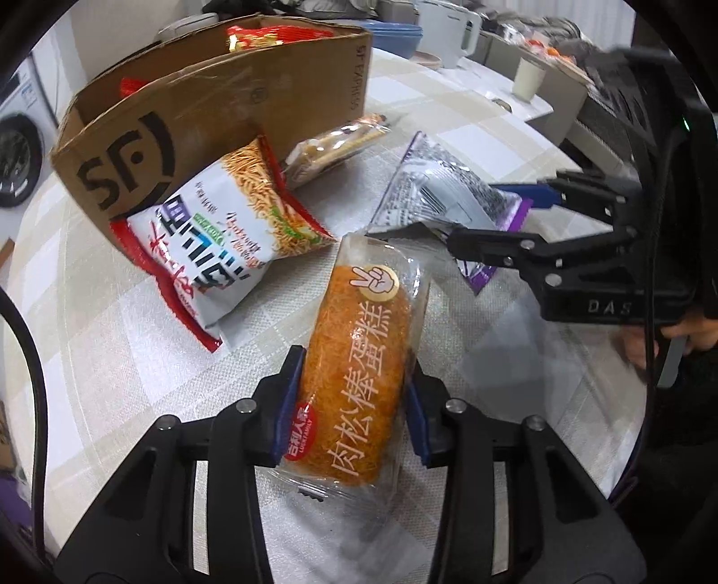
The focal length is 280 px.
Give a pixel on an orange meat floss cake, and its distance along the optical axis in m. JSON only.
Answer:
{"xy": [364, 351], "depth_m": 0.106}

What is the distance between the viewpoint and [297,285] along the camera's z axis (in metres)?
0.180

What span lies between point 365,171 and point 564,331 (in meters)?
0.223

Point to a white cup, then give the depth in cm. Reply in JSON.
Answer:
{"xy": [527, 79], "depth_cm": 73.4}

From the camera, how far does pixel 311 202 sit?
21.4 centimetres

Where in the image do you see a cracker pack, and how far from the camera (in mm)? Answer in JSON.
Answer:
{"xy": [337, 144], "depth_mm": 175}

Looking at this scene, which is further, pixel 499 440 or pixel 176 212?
pixel 176 212

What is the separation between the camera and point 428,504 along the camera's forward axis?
0.386 feet

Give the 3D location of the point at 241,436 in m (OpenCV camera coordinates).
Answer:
(-0.031, 0.043, 0.064)

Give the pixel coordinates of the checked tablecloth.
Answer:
(90, 342)

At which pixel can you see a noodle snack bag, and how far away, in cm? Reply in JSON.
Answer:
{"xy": [216, 234], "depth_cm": 13.2}

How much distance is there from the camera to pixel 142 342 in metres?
0.156

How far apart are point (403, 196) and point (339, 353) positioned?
10.8 centimetres

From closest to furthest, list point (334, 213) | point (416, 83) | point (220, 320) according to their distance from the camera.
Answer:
point (220, 320)
point (334, 213)
point (416, 83)

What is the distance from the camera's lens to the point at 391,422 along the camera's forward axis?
0.097 m

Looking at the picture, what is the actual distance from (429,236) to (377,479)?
0.163 metres

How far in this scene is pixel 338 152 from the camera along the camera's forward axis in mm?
176

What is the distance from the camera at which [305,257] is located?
0.191m

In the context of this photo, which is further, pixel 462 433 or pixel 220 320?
pixel 220 320

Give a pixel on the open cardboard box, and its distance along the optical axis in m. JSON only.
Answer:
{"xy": [225, 112], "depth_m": 0.140}

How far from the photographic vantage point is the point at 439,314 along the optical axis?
0.568 feet

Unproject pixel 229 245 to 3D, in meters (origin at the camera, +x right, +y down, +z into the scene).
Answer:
(-0.064, -0.019, 0.133)

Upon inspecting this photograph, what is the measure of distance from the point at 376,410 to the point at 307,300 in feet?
0.314
